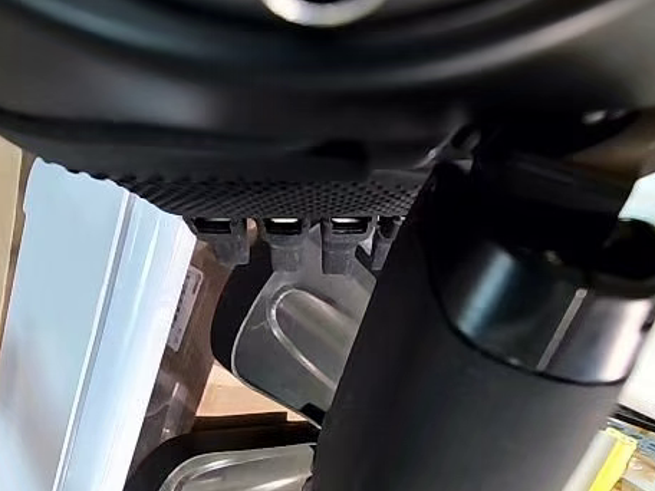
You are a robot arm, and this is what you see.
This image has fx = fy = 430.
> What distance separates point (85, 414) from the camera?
about 19.7 cm
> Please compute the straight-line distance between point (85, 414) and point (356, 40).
about 21.5 cm
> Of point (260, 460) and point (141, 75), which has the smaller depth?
point (141, 75)
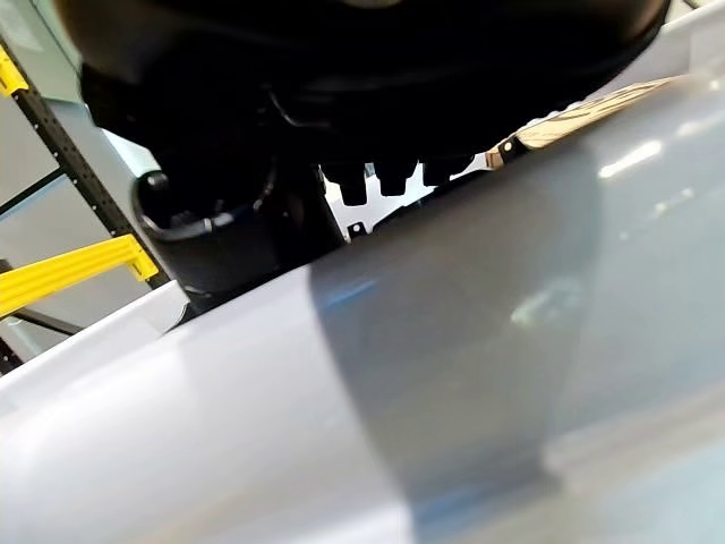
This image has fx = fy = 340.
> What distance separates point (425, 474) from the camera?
about 6.4 cm
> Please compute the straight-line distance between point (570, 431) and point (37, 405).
about 10.2 cm
